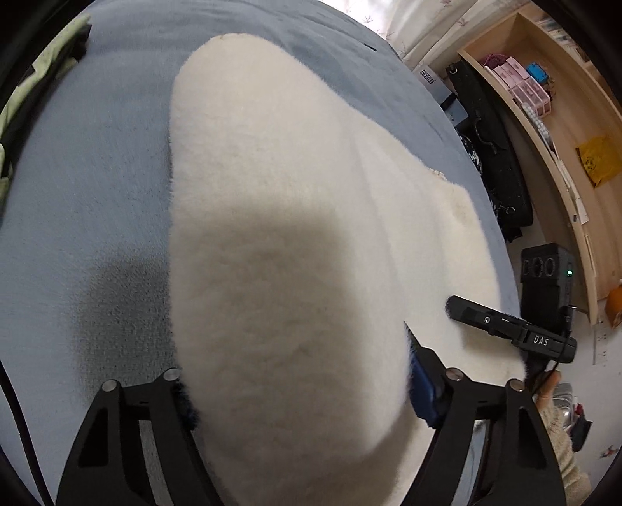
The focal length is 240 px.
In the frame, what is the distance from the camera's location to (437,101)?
778 mm

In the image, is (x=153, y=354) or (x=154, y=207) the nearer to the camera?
(x=153, y=354)

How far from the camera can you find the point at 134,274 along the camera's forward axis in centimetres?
11.3

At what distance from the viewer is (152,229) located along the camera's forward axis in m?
0.126

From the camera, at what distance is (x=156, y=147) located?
0.460ft

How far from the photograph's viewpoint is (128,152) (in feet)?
0.421

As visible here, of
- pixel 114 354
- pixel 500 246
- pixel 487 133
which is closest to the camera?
pixel 114 354

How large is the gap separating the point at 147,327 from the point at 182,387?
0.060 meters

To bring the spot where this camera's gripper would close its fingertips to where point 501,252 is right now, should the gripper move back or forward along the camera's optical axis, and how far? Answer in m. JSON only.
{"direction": "forward", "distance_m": 0.318}

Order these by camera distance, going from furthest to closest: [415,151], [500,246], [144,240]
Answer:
[500,246]
[415,151]
[144,240]

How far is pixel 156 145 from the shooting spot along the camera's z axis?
0.141 metres

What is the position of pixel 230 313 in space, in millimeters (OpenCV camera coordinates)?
(-25, 15, 71)

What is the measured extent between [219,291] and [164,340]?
0.244 feet

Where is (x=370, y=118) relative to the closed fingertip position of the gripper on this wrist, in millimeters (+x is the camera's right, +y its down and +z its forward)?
(92, -252, 172)

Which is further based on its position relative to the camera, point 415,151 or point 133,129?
point 415,151

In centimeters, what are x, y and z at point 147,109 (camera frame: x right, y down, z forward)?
(-14.4, -13.7, 14.3)

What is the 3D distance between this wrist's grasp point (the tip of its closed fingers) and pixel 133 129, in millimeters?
204

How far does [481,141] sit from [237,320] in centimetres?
101.5

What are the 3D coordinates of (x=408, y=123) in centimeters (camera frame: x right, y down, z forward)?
(18.5, -26.2, 36.6)

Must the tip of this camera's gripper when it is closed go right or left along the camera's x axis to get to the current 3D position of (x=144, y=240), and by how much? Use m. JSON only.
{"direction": "left", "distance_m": 0.101}

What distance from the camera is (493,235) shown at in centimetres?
44.8

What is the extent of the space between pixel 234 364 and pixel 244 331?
0.011 m

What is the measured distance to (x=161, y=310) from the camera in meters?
0.116

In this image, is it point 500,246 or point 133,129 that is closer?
point 133,129

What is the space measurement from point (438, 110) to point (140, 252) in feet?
2.432

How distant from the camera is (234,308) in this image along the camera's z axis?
2.80 inches

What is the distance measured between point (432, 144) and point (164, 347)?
1.697ft
